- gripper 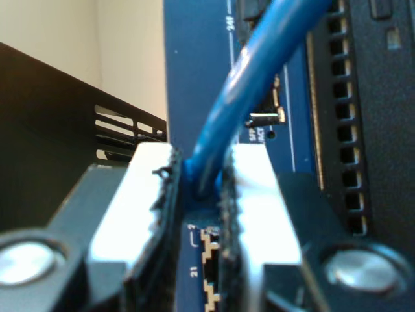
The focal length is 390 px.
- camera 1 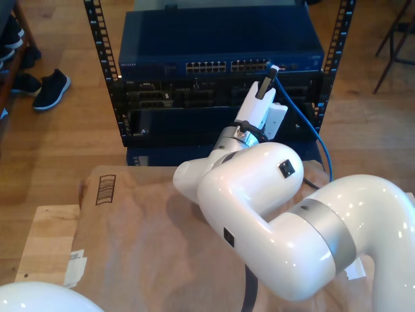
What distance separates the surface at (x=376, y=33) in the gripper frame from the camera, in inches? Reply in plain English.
Roughly 4.1 in from the viewpoint.
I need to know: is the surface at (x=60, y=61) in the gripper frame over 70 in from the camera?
yes
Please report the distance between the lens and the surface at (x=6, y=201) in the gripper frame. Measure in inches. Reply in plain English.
The camera is 10.4 in from the surface at (x=6, y=201) in the gripper frame.
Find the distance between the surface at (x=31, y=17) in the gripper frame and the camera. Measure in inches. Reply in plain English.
About 98.2 in from the camera.
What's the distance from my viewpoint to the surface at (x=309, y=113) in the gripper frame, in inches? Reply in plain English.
I'd say 4.6 in.
